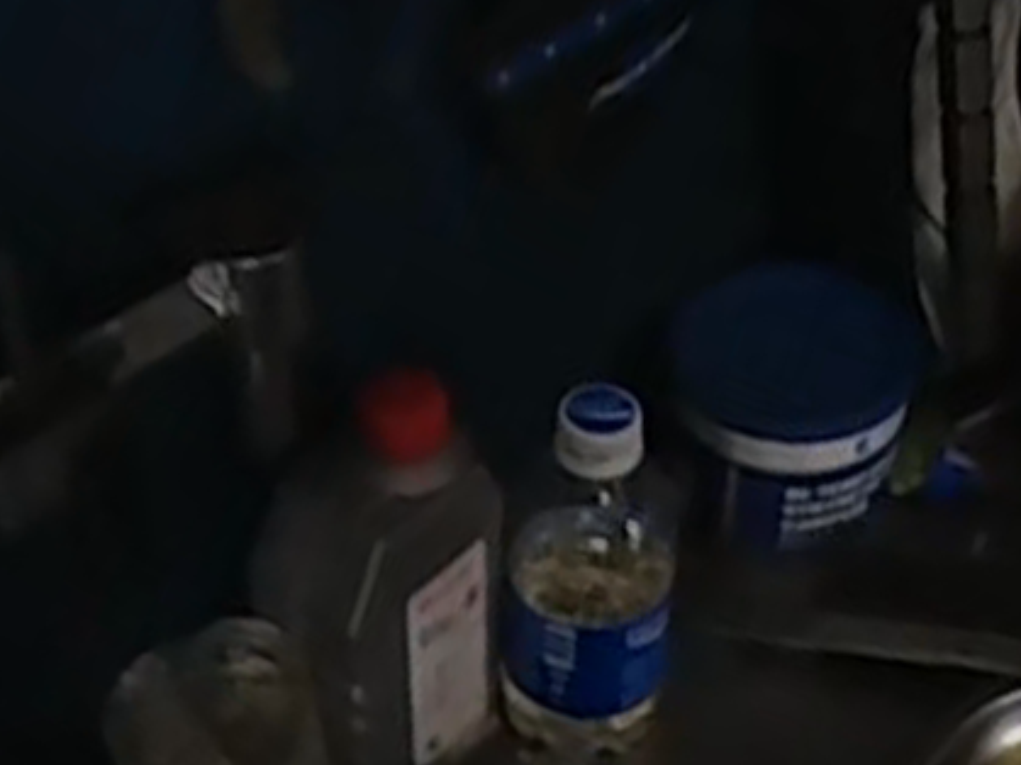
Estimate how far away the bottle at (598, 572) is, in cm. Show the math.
Edge pixels: (607, 382), (571, 762)
Physical span ≈ 14.0 cm
Span in pixels = sqrt((607 - 571)^2 + (762 - 382)^2) = 382 px
Focal length ≈ 1880 px
Depth = focal length * physical span / span in pixels = 1880 * 14.0 / 382 = 68.9 cm
